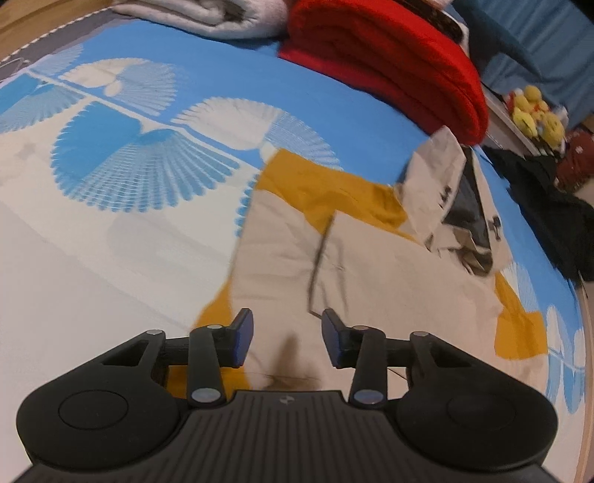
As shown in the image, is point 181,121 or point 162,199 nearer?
point 162,199

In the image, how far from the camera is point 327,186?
30.3cm

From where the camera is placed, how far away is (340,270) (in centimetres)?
27.2

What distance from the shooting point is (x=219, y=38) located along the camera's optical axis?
1.670ft

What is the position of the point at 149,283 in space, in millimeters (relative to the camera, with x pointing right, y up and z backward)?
(-130, -33, -232)

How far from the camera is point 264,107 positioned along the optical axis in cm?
42.2

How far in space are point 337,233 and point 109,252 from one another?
231 mm

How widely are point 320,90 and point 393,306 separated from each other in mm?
476

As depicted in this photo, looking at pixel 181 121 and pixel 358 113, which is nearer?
pixel 181 121

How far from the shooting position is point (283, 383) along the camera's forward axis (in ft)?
0.699

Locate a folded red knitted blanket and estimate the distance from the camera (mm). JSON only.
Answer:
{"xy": [386, 62], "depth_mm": 499}

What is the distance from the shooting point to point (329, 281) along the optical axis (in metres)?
0.267

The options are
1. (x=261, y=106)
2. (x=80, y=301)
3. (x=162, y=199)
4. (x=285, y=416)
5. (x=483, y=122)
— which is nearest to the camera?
(x=285, y=416)

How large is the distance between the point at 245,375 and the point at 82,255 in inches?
7.63

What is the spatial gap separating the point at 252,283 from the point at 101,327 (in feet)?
0.485

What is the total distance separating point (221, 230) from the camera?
11.23 inches

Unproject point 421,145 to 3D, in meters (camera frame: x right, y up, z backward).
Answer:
(0.273, 0.210, -0.495)

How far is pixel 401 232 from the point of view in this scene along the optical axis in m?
0.327
